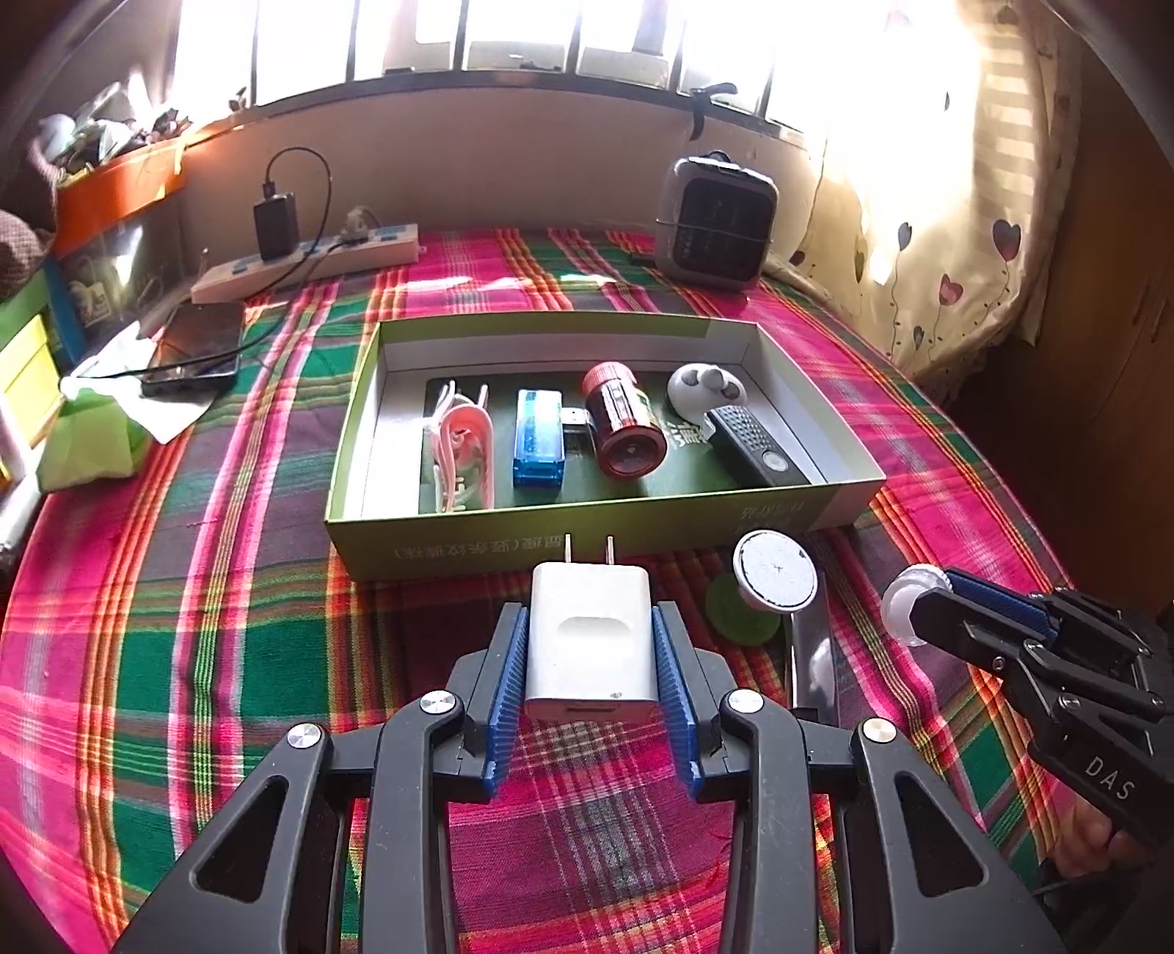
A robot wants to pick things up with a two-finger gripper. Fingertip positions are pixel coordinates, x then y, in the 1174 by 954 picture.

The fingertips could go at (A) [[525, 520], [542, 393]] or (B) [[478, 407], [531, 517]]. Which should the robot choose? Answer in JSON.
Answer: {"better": "A", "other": "slips"}

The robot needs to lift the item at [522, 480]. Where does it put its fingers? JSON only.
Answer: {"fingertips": [[497, 402], [556, 509]]}

